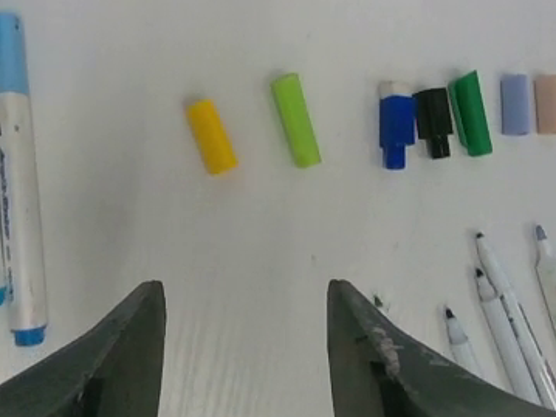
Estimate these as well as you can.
Question: How far away from the viewer does the point at <507, 327> sit? (Unit: mm) Don't use digits.
Answer: three hundred three millimetres

Question: In this picture, how far from the camera is the point at <539, 264>? (Unit: mm) Don't use digits.
Answer: three hundred seventeen millimetres

Question: For this image, determine the depth of the point at <422, 372>. (Unit: mm) Don't use digits.
Answer: eighty-nine millimetres

Question: I'd like the distance from the camera to the point at <527, 169>. (Unit: mm) Don't use digits.
Answer: three hundred twenty-one millimetres

Question: I want to know how far the point at <505, 237> is from the camera. (Unit: mm) Don't use digits.
Answer: three hundred twelve millimetres

